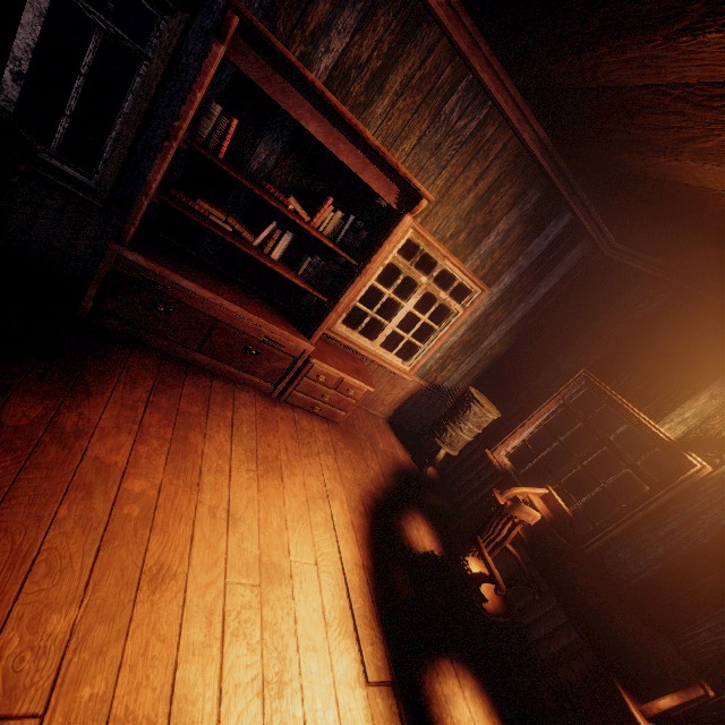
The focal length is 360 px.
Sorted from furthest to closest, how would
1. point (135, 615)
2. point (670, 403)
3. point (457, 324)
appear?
point (457, 324)
point (670, 403)
point (135, 615)

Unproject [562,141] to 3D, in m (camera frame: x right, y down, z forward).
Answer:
(2.03, -2.25, 3.69)

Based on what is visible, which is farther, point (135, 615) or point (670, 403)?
point (670, 403)

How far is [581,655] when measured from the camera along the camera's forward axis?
9.64 ft

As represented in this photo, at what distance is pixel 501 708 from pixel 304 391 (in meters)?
3.30

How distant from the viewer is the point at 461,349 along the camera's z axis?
5352 mm

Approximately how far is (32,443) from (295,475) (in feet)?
6.32

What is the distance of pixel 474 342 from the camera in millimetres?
5340

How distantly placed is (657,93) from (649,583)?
397 cm

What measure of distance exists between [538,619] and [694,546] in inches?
64.9

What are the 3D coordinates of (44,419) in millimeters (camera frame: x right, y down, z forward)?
(-2025, 365, 2311)

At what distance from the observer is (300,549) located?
9.27ft

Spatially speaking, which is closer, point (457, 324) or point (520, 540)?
point (520, 540)

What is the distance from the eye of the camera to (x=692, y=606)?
3.07 m

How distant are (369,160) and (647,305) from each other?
3697 mm

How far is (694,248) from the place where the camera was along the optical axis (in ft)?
11.8

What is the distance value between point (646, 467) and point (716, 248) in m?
10.9

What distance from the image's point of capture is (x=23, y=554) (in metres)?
1.76

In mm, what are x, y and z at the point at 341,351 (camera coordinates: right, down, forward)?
(-271, -139, 4684)

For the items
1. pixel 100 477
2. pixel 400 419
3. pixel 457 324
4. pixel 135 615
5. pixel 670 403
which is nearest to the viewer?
pixel 135 615

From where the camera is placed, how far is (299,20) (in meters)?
2.91

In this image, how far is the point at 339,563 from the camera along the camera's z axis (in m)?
2.97

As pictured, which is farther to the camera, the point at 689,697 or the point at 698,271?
the point at 698,271
